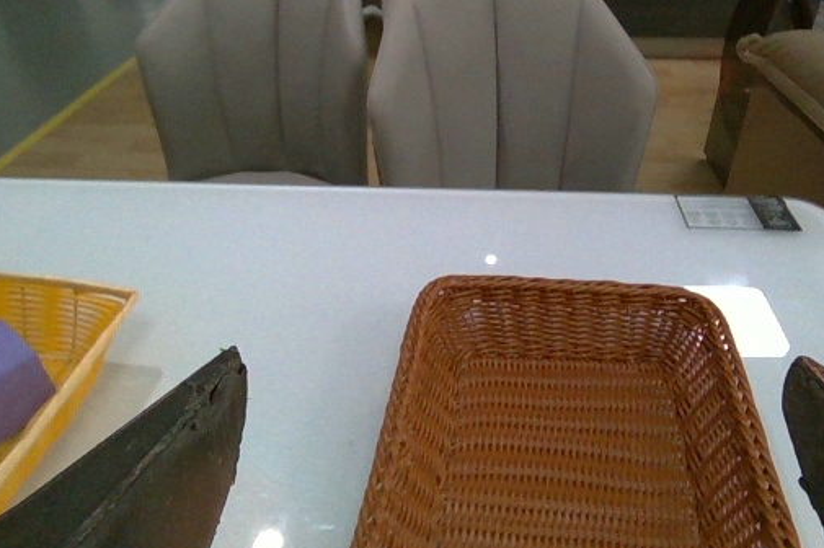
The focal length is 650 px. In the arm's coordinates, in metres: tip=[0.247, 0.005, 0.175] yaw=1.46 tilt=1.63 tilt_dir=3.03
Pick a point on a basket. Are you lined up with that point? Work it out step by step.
Basket: pixel (405, 449)
Going straight down, the gripper lands: below the picture
Error right in the picture ≈ -0.052 m
Error up in the picture ≈ 0.238 m
Picture right, in the arm's axes = (cos(yaw), sin(yaw)) = (cos(1.46), sin(1.46)) = (0.111, 0.994)
Picture up, in the arm's axes = (-sin(yaw), cos(yaw)) = (-0.994, 0.111)
Move = error right * picture right + error up * picture up = -0.052 * (0.111, 0.994) + 0.238 * (-0.994, 0.111) = (-0.242, -0.025) m
Goal = tip + move = (0.247, 0.005) + (-0.242, -0.025) = (0.005, -0.020) m
Length of the move = sqrt((-0.242)^2 + (-0.025)^2) = 0.243 m
Lined up (within 0.02 m)? 0.243 >= 0.02, so no
